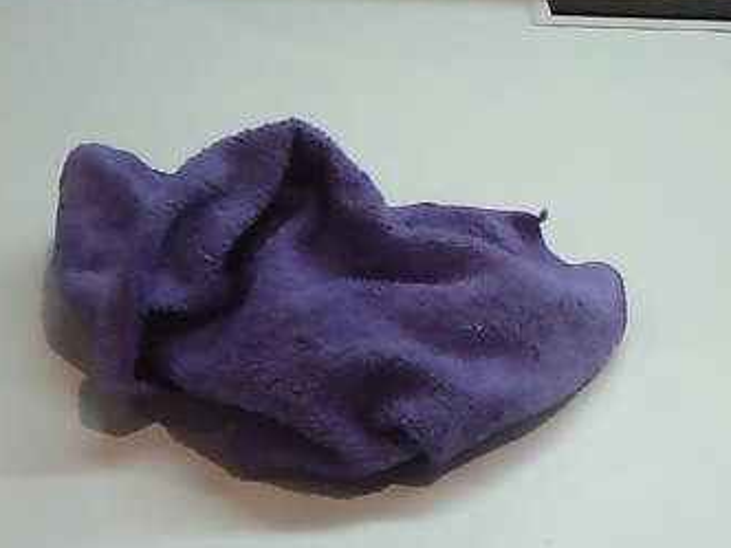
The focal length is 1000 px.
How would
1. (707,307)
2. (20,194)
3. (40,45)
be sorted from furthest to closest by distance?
1. (40,45)
2. (20,194)
3. (707,307)

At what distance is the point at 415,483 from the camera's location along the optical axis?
30.1cm

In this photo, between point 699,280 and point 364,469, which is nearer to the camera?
point 364,469

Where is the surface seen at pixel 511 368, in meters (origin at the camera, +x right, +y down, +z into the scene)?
(0.045, 0.029, 0.305)

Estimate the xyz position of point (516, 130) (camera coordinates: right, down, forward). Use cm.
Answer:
(7.6, -7.2, 49.7)

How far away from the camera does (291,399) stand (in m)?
0.29

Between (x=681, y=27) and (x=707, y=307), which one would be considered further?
(x=681, y=27)

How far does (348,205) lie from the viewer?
321 millimetres

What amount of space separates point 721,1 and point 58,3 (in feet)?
1.41

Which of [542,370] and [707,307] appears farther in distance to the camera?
[707,307]

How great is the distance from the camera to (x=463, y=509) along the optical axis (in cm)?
29.2

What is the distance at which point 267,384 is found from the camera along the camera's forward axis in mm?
287

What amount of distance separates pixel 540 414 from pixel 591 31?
0.36 metres

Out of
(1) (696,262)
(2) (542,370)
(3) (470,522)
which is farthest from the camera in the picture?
(1) (696,262)

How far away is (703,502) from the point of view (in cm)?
29.0

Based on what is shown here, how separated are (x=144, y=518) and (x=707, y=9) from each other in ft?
1.71

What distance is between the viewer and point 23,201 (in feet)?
1.45

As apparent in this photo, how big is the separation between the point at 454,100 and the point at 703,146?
0.13 meters

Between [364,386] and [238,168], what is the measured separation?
86 mm

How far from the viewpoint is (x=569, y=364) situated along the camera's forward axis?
31.7cm

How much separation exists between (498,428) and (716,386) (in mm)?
86

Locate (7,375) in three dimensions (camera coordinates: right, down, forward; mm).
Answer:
(-116, 33, 347)

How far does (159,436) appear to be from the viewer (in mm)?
321
